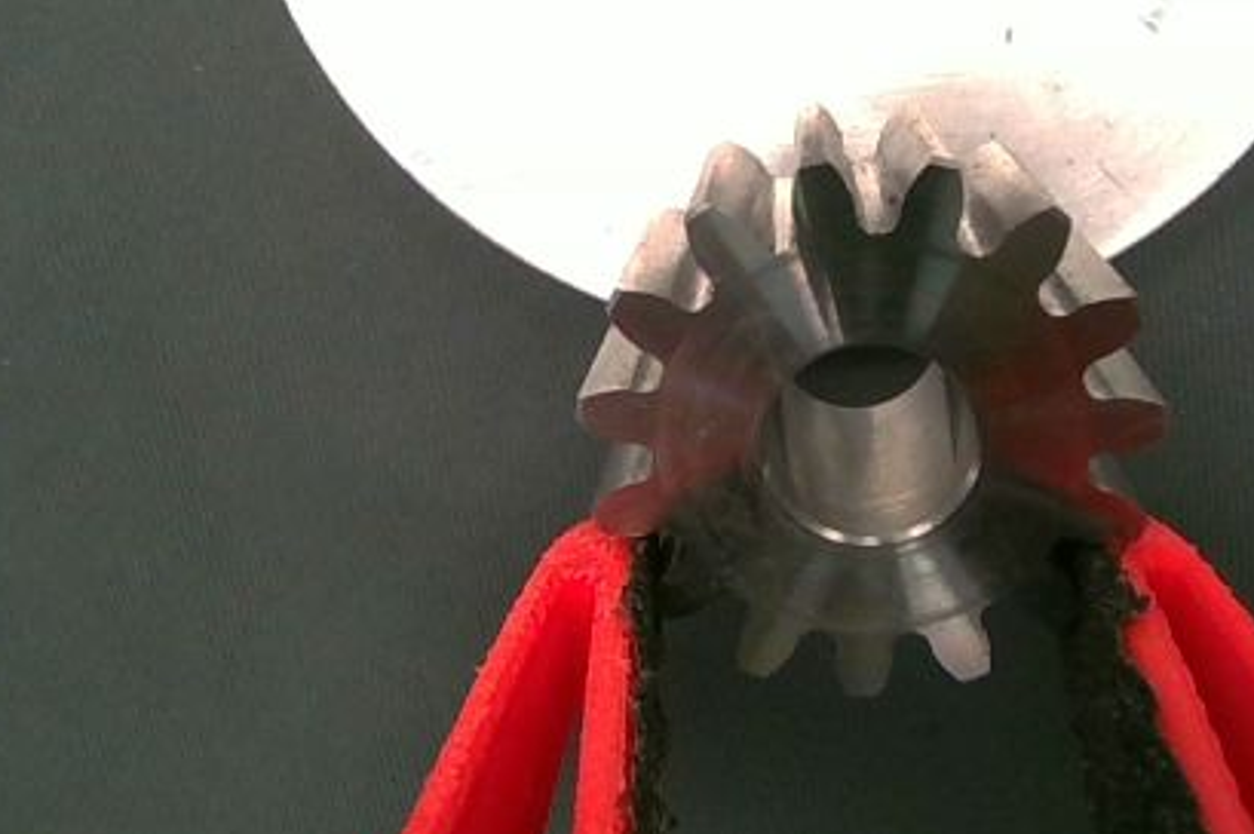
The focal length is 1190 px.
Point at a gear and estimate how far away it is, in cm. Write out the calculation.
Position in the image: (838, 485)
Opposite edges: (693, 560), (1062, 214)
Apparent size = √((1062 - 693)² + (560 - 214)²) = 506 px
Physical size ≈ 3.6 cm
Depth = focal length · physical size / apparent size = 1190 · 3.6 / 506 = 8.5 cm
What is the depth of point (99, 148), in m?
0.159
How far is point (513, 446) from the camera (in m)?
0.164
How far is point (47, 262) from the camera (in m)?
0.163
